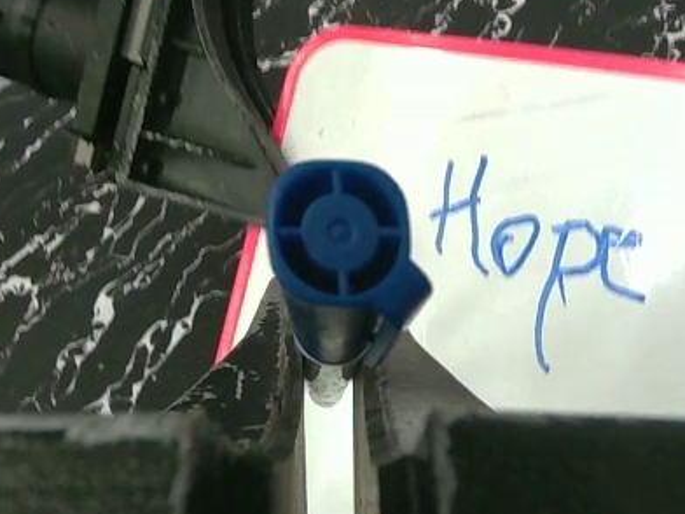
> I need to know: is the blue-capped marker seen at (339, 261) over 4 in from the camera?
no
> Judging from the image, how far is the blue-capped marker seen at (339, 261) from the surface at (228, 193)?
approximately 9.3 in
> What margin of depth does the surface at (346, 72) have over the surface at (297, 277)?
approximately 8.8 in
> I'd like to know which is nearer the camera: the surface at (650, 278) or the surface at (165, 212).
the surface at (650, 278)
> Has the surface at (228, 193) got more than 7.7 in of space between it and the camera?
yes
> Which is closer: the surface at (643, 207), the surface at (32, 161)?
the surface at (643, 207)
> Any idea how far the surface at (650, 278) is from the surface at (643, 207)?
approximately 1.0 in
